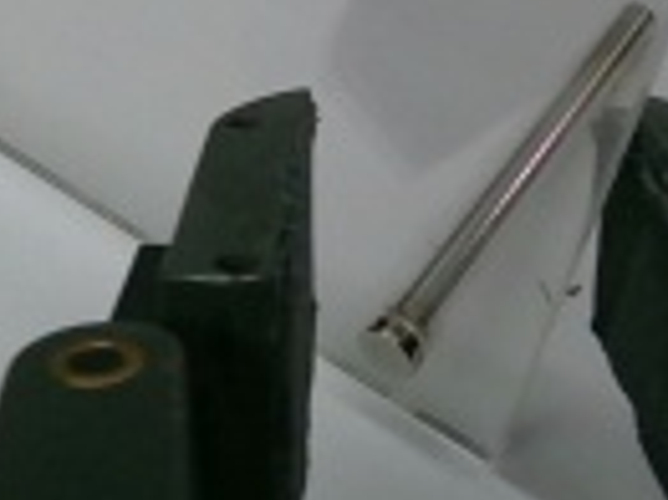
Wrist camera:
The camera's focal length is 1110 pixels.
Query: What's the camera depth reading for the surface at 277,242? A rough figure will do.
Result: The depth is 8 cm.
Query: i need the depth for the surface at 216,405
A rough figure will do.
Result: That's 8 cm.
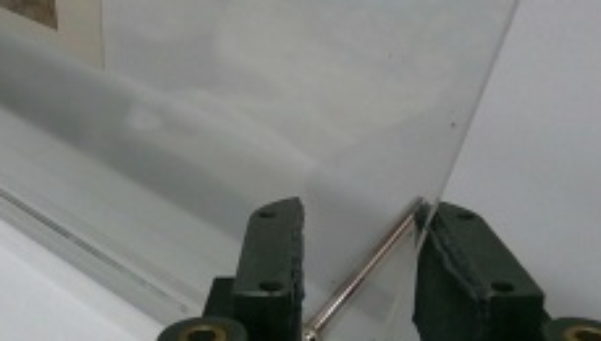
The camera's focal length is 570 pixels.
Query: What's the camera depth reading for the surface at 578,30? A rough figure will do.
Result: The depth is 21 cm.
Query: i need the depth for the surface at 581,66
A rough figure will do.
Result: That's 20 cm.
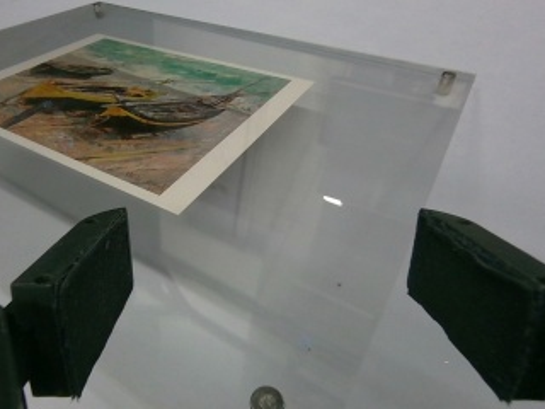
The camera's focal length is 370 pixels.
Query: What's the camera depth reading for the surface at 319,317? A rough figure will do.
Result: The depth is 16 cm.
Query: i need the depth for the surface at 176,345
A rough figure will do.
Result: That's 15 cm.
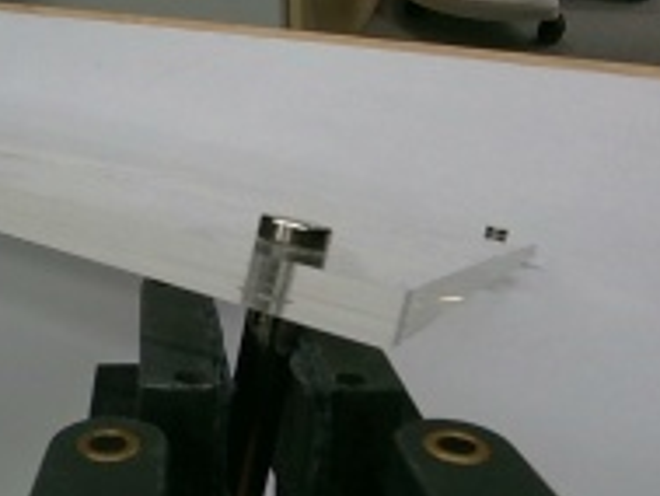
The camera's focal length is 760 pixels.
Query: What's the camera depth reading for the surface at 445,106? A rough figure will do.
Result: The depth is 40 cm.
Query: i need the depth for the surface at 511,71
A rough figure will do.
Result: That's 43 cm.
